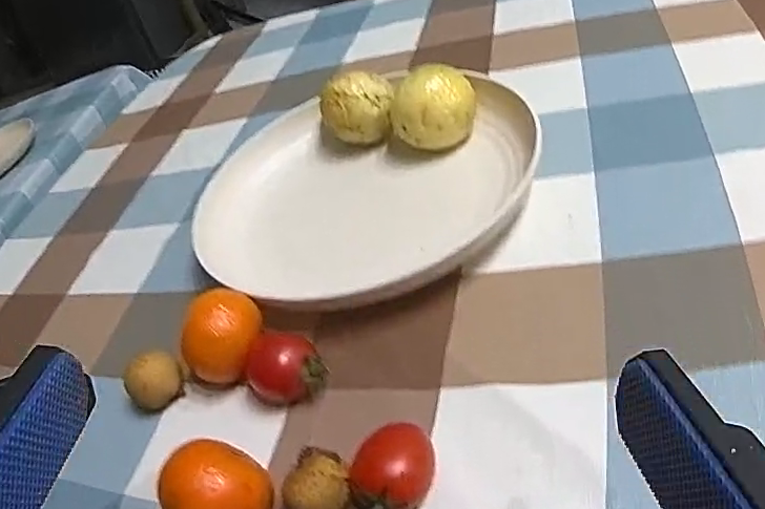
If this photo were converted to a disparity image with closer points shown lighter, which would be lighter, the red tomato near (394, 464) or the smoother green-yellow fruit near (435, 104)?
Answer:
The red tomato.
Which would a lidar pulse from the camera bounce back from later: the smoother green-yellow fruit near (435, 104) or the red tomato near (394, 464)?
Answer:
The smoother green-yellow fruit.
